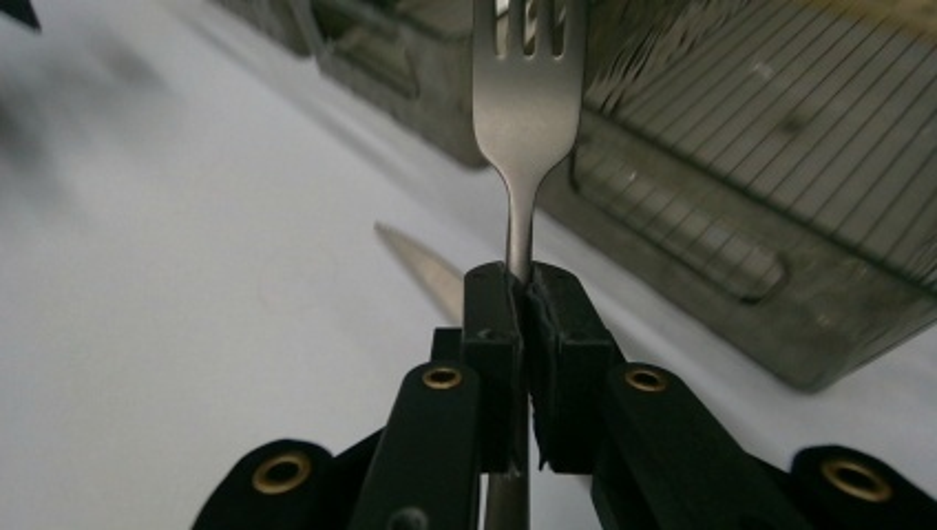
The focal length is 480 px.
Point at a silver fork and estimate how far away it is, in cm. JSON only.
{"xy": [524, 82], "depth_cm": 9.8}
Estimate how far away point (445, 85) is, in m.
0.213
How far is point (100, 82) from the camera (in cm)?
33.6
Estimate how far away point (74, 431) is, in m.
0.202
